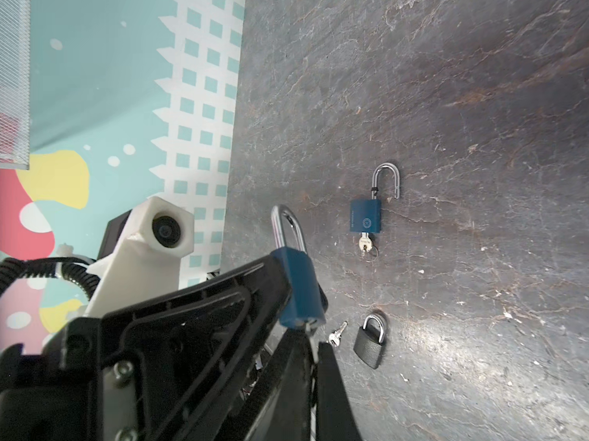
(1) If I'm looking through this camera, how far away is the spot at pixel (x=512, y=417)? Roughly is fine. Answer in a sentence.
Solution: From where the picture was taken, the spot at pixel (x=512, y=417) is about 189 millimetres away.
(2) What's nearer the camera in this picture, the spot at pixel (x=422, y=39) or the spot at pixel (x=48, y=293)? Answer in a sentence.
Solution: Comparing the spot at pixel (x=422, y=39) with the spot at pixel (x=48, y=293), the nearer to the camera is the spot at pixel (x=422, y=39).
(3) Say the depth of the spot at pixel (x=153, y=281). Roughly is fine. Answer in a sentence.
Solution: By my estimate, the spot at pixel (x=153, y=281) is 159 millimetres from the camera.
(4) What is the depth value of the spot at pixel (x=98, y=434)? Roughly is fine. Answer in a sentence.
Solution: Seen from the camera, the spot at pixel (x=98, y=434) lies at a depth of 90 millimetres.
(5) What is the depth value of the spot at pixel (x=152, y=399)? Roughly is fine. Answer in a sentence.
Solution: From the lens, the spot at pixel (x=152, y=399) is about 96 millimetres away.
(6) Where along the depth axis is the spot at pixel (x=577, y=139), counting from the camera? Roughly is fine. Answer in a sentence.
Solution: Looking through the camera, the spot at pixel (x=577, y=139) is about 159 millimetres away.
